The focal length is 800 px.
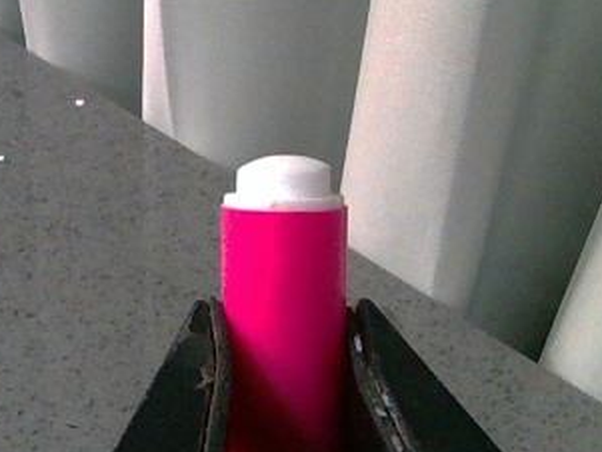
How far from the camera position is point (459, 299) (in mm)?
403

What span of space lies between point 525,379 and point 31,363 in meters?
0.21

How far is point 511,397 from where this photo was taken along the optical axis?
14.03 inches

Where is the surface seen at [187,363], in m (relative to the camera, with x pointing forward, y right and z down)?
(0.085, -0.012, 0.014)

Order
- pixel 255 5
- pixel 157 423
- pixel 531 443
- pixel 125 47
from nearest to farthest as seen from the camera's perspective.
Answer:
pixel 157 423
pixel 531 443
pixel 255 5
pixel 125 47

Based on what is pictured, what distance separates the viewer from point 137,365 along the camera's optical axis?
32.7 cm

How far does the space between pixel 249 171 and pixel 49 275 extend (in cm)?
28.7

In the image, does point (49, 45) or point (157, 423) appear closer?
point (157, 423)

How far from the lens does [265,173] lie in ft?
0.30

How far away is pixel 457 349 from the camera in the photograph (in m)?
0.37

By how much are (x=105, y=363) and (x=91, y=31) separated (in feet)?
0.79

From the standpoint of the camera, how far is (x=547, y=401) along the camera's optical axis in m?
0.36

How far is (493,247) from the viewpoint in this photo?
1.285ft

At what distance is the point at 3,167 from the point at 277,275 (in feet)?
1.20

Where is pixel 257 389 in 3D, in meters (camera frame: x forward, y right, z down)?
(0.089, -0.005, 0.018)

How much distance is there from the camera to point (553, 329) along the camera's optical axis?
388 mm

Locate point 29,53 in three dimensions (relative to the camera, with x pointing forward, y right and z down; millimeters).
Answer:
(508, -182, -116)

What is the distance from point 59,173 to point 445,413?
0.37 metres

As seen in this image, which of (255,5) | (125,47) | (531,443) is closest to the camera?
(531,443)

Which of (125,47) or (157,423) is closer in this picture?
(157,423)

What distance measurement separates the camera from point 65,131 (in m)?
0.45

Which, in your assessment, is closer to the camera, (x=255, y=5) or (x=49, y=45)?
(x=255, y=5)

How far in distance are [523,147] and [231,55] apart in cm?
14.8
